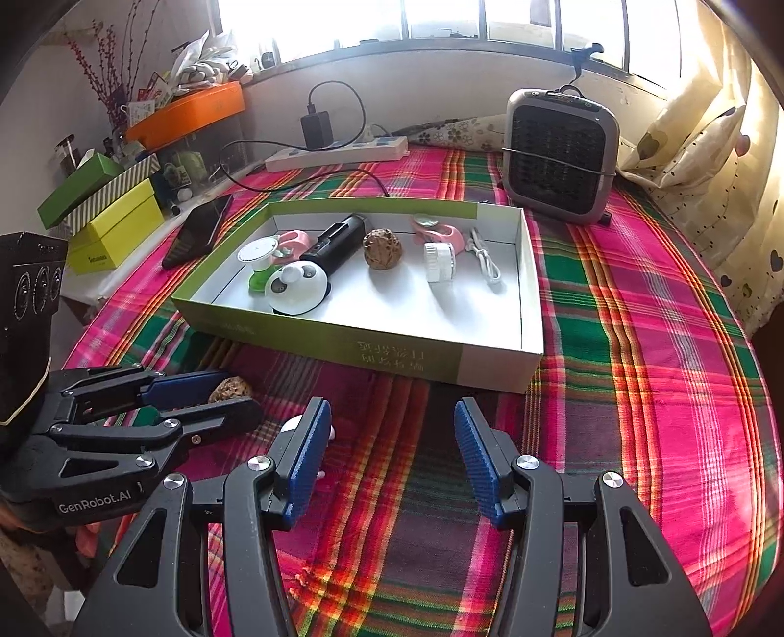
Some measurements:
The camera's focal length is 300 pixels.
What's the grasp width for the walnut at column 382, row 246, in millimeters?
27
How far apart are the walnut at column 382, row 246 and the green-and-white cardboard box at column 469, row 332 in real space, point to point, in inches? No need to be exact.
3
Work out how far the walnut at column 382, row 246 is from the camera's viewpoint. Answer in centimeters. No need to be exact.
21
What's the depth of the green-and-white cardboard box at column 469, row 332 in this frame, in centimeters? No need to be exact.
18
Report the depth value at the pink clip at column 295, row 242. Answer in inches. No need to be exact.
9
